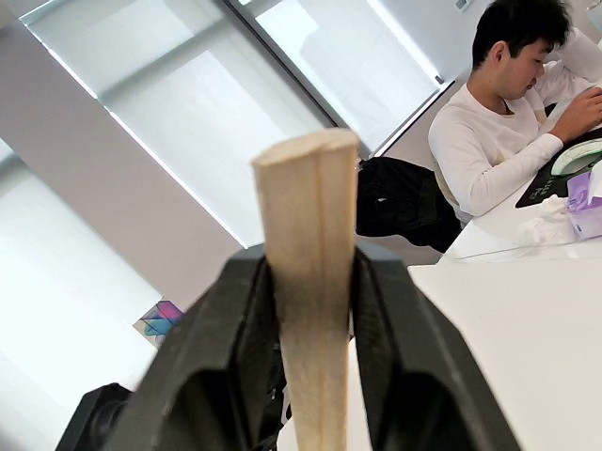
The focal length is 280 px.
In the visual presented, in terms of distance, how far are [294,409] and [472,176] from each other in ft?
2.82

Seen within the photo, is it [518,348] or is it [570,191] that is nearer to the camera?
[518,348]

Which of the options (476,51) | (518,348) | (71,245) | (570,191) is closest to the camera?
(518,348)

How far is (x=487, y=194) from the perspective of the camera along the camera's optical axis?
2.509 ft

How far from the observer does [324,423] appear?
110 millimetres

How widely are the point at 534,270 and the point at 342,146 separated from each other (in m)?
0.60

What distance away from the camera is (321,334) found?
0.09 m

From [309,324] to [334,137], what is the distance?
54mm

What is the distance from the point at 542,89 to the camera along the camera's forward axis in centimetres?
92.9

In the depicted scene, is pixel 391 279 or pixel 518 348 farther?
pixel 518 348

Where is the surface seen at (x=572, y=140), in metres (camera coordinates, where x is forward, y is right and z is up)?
(0.731, 0.691, 0.254)

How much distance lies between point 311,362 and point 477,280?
0.62 meters

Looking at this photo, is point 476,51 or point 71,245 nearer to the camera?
point 476,51

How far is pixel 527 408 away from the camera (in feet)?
1.14

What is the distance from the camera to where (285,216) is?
0.235 ft

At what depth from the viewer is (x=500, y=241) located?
2.106 feet

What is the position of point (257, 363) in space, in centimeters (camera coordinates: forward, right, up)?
(6.7, -1.1, -2.9)

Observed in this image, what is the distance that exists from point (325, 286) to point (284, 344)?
26 mm

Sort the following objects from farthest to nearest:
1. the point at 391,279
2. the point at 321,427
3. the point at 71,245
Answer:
the point at 71,245 → the point at 321,427 → the point at 391,279

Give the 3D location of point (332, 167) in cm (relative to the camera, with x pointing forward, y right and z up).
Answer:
(6.7, 0.6, 1.7)

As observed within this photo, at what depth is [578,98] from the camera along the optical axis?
2.420 ft

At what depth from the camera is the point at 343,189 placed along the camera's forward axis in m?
0.07

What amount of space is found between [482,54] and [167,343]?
1.12 m
